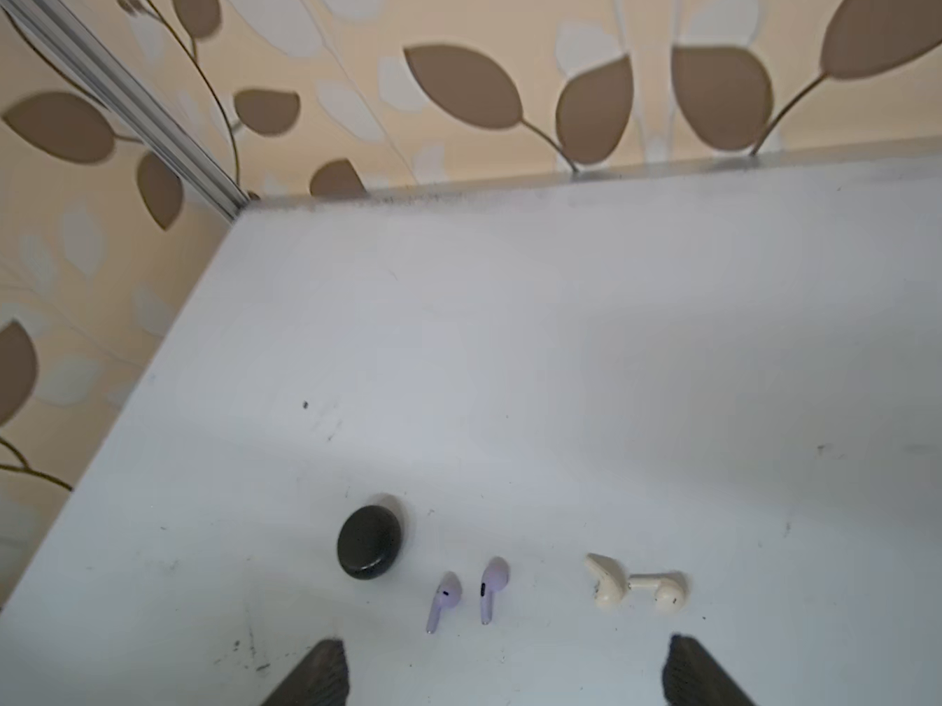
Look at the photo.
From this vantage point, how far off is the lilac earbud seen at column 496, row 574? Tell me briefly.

About 30.8 cm.

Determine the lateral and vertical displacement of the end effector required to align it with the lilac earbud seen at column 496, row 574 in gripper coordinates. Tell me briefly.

It's 0.4 cm left and 14.8 cm down.

